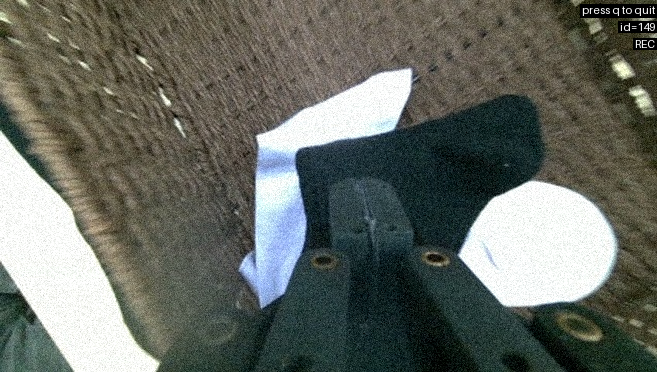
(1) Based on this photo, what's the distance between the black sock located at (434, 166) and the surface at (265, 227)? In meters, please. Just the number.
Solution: 0.10
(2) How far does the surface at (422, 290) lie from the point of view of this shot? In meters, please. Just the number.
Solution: 0.07
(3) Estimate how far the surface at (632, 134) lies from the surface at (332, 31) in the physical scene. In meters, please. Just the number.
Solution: 0.20
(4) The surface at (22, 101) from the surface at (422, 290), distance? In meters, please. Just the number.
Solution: 0.14
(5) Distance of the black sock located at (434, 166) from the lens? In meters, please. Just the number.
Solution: 0.17
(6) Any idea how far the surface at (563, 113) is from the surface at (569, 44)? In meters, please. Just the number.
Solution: 0.04
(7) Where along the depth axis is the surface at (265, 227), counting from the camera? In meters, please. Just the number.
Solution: 0.19
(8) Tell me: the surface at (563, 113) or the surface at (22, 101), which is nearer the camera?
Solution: surface at (22, 101)
